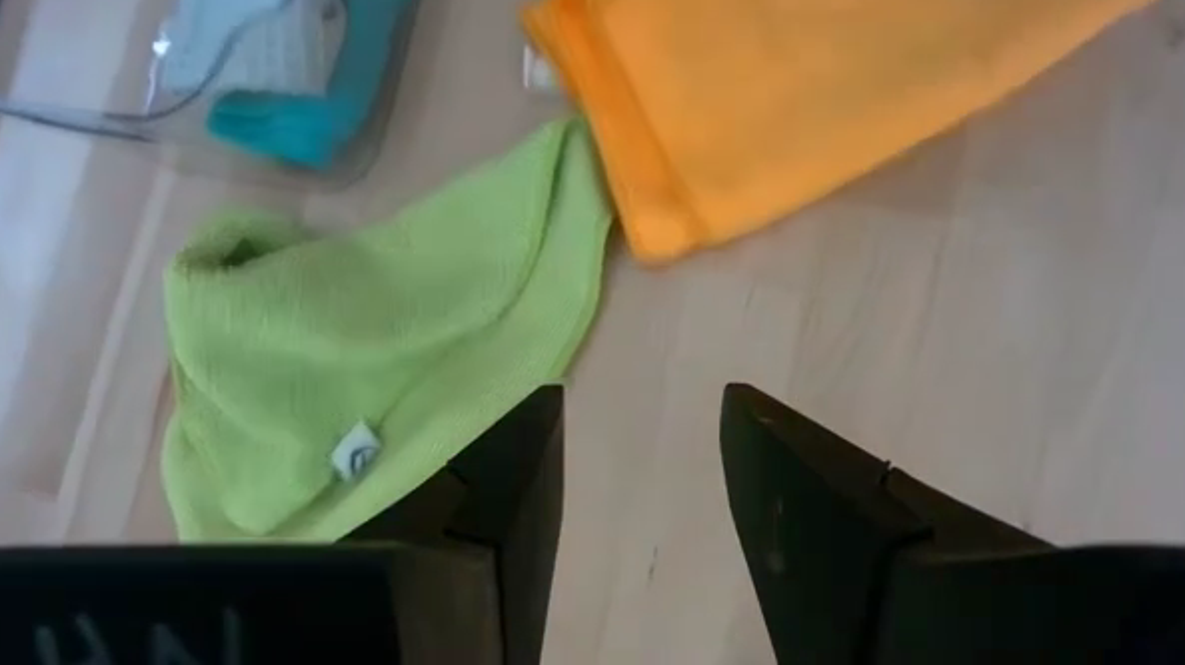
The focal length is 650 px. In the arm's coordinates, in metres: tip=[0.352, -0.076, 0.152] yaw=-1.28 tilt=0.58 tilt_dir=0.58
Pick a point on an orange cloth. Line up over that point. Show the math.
Orange cloth: pixel (760, 68)
Spot straight below the gripper: (679, 436)
Offset right in the image ≈ 0.037 m
Offset up in the image ≈ 0.141 m
Image right, in the arm's axes = (cos(yaw), sin(yaw)) = (cos(-1.28), sin(-1.28)) = (0.287, -0.958)
Image up, in the arm's axes = (-sin(yaw), cos(yaw)) = (0.958, 0.287)
Move = offset right · image right + offset up · image up = 0.037 · (0.287, -0.958) + 0.141 · (0.958, 0.287) = (0.146, 0.005) m
Target = tip + move = (0.352, -0.076) + (0.146, 0.005) = (0.498, -0.071) m
Length of the move = √(0.146² + 0.005²) = 0.146 m
Lined up before moving (within 0.02 m)? 0.146 ≥ 0.02, so no
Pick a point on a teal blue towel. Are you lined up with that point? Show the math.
Teal blue towel: pixel (298, 128)
Spot straight below the gripper: (679, 436)
Offset right in the image ≈ -0.162 m
Offset up in the image ≈ 0.133 m
Image right, in the arm's axes = (cos(yaw), sin(yaw)) = (cos(-1.28), sin(-1.28)) = (0.287, -0.958)
Image up, in the arm's axes = (-sin(yaw), cos(yaw)) = (0.958, 0.287)
Move = offset right · image right + offset up · image up = -0.162 · (0.287, -0.958) + 0.133 · (0.958, 0.287) = (0.081, 0.193) m
Target = tip + move = (0.352, -0.076) + (0.081, 0.193) = (0.433, 0.117) m
Length of the move = √(0.081² + 0.193²) = 0.209 m
Lined up (within 0.02 m)? 0.209 ≥ 0.02, so no
